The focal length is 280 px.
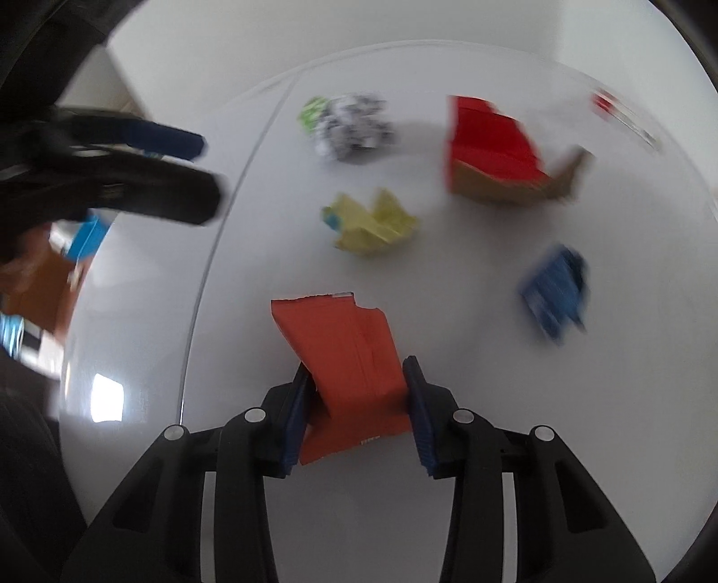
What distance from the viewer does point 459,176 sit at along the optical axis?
0.525ft

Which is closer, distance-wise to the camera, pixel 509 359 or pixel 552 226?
pixel 509 359

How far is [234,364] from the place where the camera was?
15.1cm

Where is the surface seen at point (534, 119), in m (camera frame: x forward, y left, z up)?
(0.220, -0.200, 0.201)

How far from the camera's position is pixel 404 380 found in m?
0.102

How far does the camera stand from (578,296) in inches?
4.54

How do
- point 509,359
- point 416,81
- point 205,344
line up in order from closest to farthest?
point 509,359
point 205,344
point 416,81

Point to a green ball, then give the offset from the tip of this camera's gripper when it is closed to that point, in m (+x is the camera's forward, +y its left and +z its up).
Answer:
(311, 112), offset (0.094, 0.048, 0.216)

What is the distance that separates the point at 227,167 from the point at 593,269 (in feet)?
1.104

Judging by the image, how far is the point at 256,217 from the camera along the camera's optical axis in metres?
0.199

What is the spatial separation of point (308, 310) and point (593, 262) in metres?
0.194

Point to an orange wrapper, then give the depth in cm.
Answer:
(350, 358), 10.2 cm

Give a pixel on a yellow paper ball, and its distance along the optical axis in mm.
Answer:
(372, 224), 159 mm

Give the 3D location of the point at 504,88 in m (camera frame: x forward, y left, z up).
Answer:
(0.257, -0.198, 0.284)

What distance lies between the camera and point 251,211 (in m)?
0.203

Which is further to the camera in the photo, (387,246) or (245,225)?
(245,225)

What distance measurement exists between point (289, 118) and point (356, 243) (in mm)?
220

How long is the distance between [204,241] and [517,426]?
252 mm

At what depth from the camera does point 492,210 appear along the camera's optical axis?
172 mm

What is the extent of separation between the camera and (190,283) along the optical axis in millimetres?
182

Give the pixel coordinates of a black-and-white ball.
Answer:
(350, 125)

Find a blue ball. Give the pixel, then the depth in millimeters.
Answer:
(557,292), 116 millimeters
